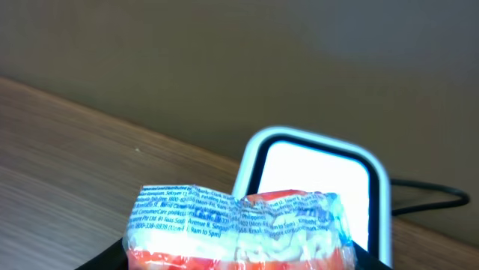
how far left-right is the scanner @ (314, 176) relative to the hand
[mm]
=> 48 millimeters to the right
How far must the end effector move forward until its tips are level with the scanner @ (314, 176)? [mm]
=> 56 millimeters
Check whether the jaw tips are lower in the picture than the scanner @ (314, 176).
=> yes
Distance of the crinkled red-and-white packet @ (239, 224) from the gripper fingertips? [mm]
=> 31 millimeters
